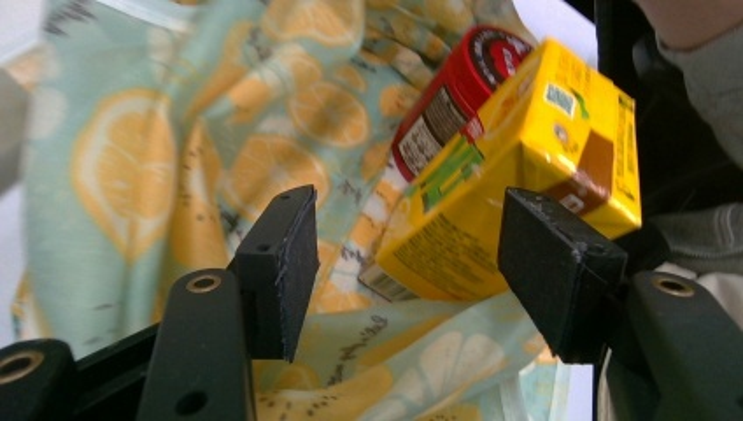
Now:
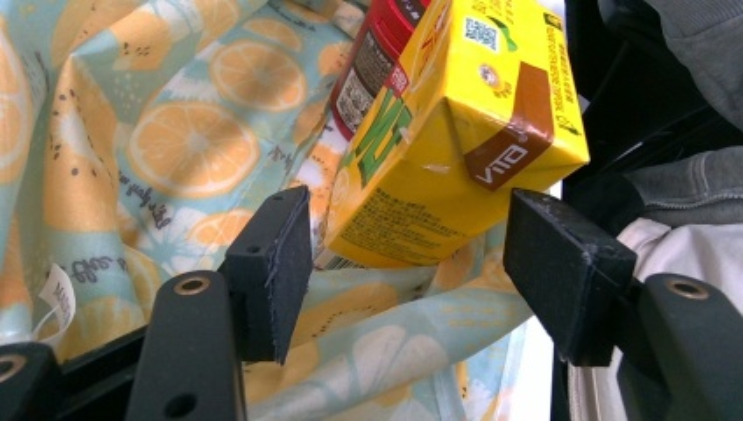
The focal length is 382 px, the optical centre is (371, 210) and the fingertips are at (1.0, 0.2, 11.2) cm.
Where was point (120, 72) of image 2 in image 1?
[227, 127]
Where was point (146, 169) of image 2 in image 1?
[234, 196]
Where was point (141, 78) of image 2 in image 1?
[239, 129]
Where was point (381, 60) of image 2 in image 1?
[453, 114]
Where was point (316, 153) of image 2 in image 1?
[379, 189]
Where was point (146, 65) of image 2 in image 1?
[245, 119]
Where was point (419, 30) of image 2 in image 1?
[502, 90]
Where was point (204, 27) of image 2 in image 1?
[296, 88]
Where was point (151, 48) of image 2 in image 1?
[253, 106]
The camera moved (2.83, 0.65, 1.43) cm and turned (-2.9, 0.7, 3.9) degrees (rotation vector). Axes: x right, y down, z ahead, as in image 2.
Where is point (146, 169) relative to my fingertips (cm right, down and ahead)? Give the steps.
Match in image 1: (234, 196)
Lens distortion: small
With the camera's turn undone = (234, 196) rotated by (2.9, -0.7, -3.9) degrees = (227, 186)
Shift in x = 227 - 146 = 81 px
Pixels from centre = 227 - 371 = -144 px
Depth = (focal length × move right - pixels from centre × move ahead) / shift = (382 × 2.83 - (-144) × 1.43) / 81 = (1081.06 - (-205.92)) / 81 = 1286.98 / 81 = 15.9 cm
Right of the camera = (x - centre x) × depth / focal length = (146 - 371) × 15.9 / 382 = -9.4 cm
Down from the camera = (y - centre y) × depth / focal length = (169 - 210) × 15.9 / 382 = -1.7 cm
From the fingertips = (right, down, depth) - fingertips = (-9.4, -1.7, 15.9) - (1.0, 0.2, 11.2) = (-10.4, -1.9, 4.7) cm
If I closed now, would that point be between the fingertips? no
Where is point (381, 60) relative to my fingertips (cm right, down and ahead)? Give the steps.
Match in image 1: (453, 114)
Lens distortion: small
With the camera's turn undone = (453, 114) rotated by (2.9, -0.7, -3.9) degrees = (442, 88)
Shift in x = 442 - 381 = 61 px
Pixels from centre = 442 - 371 = 71 px
Depth = (focal length × move right - pixels from centre × move ahead) / shift = (382 × 2.83 - 71 × 1.43) / 61 = (1081.06 - 101.53) / 61 = 979.53 / 61 = 16.1 cm
Right of the camera = (x - centre x) × depth / focal length = (381 - 371) × 16.1 / 382 = 0.4 cm
Down from the camera = (y - centre y) × depth / focal length = (60 - 210) × 16.1 / 382 = -6.3 cm
From the fingertips = (right, down, depth) - fingertips = (0.4, -6.3, 16.1) - (1.0, 0.2, 11.2) = (-0.6, -6.5, 4.9) cm
If I closed now, would that point be between the fingertips? no
